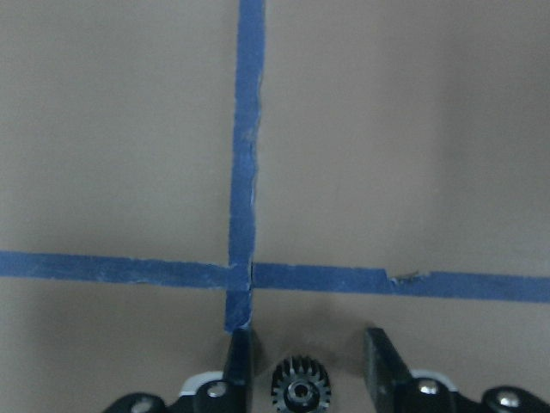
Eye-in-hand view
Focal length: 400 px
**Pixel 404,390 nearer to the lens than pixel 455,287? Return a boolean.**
True

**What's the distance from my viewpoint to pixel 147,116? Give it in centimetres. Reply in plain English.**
It's roughly 14.8 cm from the lens.

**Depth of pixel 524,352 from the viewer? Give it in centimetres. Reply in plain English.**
Its depth is about 15.3 cm.

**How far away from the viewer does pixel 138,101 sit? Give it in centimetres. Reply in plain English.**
Approximately 14.7 cm.

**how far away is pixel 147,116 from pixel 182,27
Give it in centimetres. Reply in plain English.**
Approximately 3.5 cm.

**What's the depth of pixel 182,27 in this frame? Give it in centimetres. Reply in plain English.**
About 14.5 cm from the camera.

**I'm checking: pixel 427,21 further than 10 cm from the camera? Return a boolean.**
True

